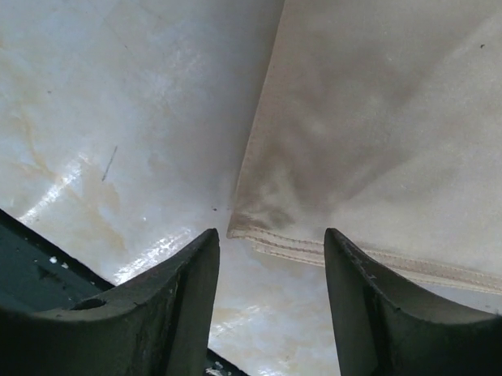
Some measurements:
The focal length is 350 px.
Operator: Is the gripper more to the left than the folded napkin near (439, 133) is? Reply YES or NO.
Robot: YES
Operator: How far does the hand need to go straight ahead to be even with the folded napkin near (439, 133), in centimetres?
Robot: around 2.7 cm
